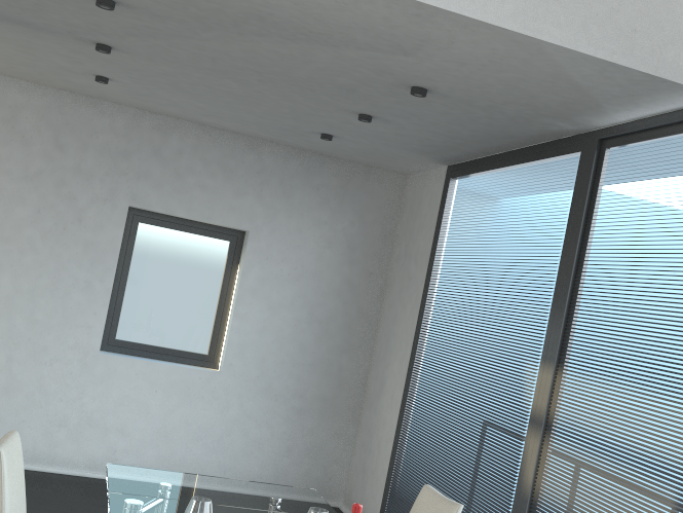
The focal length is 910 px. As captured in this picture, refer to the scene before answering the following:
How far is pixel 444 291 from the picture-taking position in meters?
6.07

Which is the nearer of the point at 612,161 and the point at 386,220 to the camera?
the point at 612,161

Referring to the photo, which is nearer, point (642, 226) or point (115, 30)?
point (642, 226)

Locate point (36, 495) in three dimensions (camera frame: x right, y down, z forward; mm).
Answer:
(-1973, 1546, 5964)

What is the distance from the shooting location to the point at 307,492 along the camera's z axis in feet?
13.4

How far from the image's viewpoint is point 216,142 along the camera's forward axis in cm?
694

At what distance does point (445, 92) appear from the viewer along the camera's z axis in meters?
4.41

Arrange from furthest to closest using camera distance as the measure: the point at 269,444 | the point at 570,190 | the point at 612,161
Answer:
the point at 269,444, the point at 570,190, the point at 612,161

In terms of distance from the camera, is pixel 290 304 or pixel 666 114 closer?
pixel 666 114

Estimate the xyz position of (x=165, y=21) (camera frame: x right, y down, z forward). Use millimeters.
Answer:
(-789, -1059, 4212)

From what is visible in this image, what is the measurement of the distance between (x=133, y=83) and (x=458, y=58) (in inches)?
108

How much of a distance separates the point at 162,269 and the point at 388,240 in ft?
5.82

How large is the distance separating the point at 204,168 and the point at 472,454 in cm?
311

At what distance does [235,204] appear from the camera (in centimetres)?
698

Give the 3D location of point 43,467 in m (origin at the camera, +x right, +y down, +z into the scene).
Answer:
(-2.14, 1.52, 6.62)

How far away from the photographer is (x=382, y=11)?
3431mm

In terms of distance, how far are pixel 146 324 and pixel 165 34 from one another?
3086 mm

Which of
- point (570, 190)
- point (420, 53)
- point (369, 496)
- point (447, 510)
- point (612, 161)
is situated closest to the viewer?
point (447, 510)

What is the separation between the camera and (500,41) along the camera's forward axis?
3477mm

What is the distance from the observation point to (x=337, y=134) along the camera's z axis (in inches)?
242

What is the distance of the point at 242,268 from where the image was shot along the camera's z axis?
700 centimetres

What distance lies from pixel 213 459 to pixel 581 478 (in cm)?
361

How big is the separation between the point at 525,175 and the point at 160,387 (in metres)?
3.24
